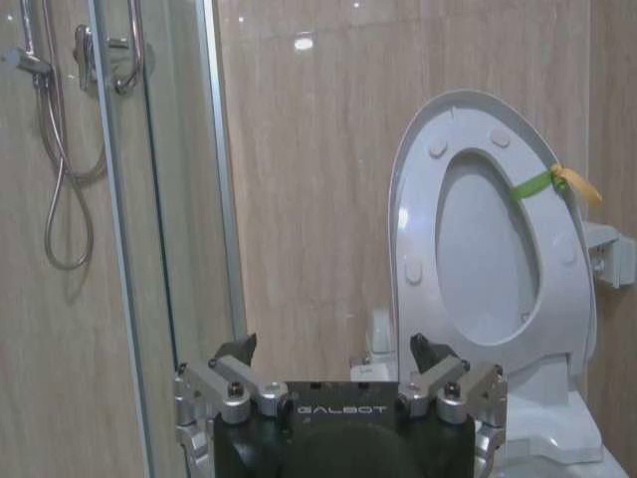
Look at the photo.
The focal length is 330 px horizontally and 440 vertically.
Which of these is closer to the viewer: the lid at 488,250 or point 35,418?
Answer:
the lid at 488,250
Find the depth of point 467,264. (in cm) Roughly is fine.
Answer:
I'd estimate 70 cm.
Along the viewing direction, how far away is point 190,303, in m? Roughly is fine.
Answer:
Looks like 0.69 m.
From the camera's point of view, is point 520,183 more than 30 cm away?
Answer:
yes
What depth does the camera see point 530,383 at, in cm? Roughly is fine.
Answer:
Depth: 62 cm.
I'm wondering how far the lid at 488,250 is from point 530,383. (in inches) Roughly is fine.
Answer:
Close to 8 in.
